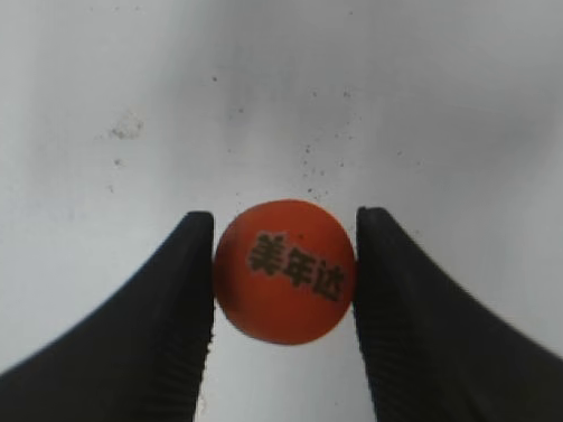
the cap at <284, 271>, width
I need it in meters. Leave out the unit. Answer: 0.028
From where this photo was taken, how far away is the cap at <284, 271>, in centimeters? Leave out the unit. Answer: 10.4
